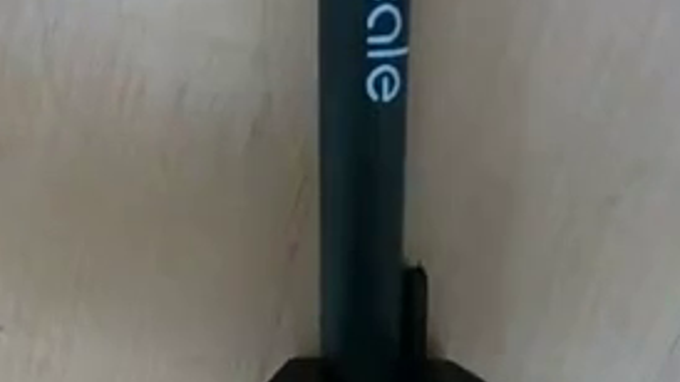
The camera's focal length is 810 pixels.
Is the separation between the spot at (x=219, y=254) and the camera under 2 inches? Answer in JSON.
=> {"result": false}
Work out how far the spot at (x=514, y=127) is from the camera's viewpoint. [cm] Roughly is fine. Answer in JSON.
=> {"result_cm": 10}
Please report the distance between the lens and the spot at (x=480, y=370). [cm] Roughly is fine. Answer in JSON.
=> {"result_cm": 11}
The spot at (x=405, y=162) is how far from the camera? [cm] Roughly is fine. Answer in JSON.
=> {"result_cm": 10}
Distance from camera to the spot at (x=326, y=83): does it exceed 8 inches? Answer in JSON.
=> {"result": false}
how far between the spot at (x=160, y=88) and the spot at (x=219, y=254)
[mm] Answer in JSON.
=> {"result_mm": 23}
